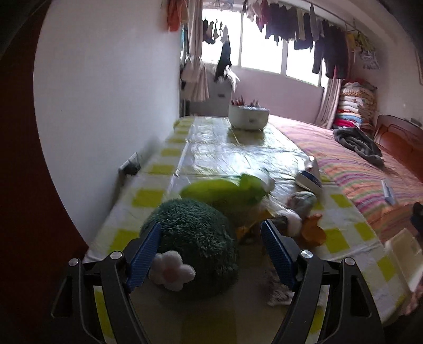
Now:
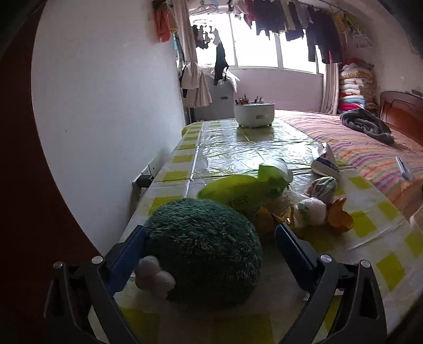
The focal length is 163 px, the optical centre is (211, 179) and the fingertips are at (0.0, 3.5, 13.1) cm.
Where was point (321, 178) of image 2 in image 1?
[301, 192]
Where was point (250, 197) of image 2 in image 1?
[229, 201]
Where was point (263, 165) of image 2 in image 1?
[245, 174]
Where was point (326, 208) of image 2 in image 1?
[302, 221]
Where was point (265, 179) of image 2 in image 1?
[246, 188]
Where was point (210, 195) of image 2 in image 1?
[193, 195]
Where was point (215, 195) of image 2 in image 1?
[197, 195]
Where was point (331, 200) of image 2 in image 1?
[307, 214]
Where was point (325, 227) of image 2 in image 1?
[298, 239]
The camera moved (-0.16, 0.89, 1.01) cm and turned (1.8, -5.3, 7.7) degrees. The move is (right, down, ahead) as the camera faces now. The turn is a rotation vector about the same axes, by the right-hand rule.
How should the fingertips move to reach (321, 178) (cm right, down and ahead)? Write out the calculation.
Same point in image 1: (301, 192)
Lens distortion: too large to triangulate
Depth ≈ 21.3 cm
Right of the camera ≈ 17.3 cm
Down from the camera ≈ -0.1 cm
Offset = (right, down, depth) - fingertips = (17.3, -0.1, 21.3) - (0.0, 3.5, 13.1) = (17.3, -3.6, 8.2) cm
If I closed now, would that point be between the fingertips? no
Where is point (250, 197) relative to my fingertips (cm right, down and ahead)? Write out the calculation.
Same point in image 1: (229, 201)
Lens distortion: small
Without the rotation = (229, 201) rotated by (-1.8, 5.3, -7.7) degrees = (248, 203)
Disparity in y = 203 - 197 = 6 px, too small to triangulate
Depth ≈ 19.5 cm
Right of the camera = (x - centre x) * depth / focal length = (250 - 211) * 19.5 / 163 = 4.7 cm
Down from the camera = (y - centre y) * depth / focal length = (197 - 179) * 19.5 / 163 = 2.2 cm
Offset = (right, down, depth) - fingertips = (4.7, 2.2, 19.5) - (0.0, 3.5, 13.1) = (4.7, -1.3, 6.4) cm
If I closed now, would that point be between the fingertips? no
